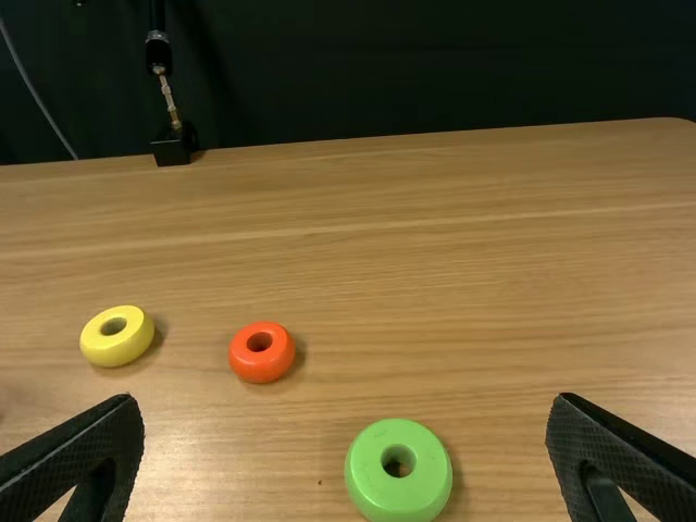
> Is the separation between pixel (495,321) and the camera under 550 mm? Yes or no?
Yes
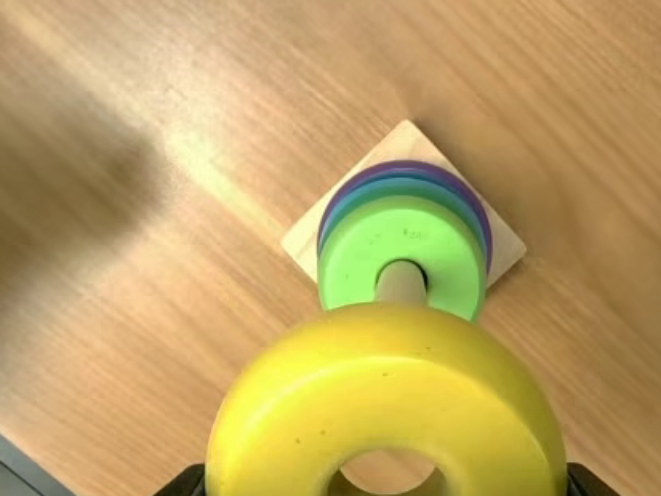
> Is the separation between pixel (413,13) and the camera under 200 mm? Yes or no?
No
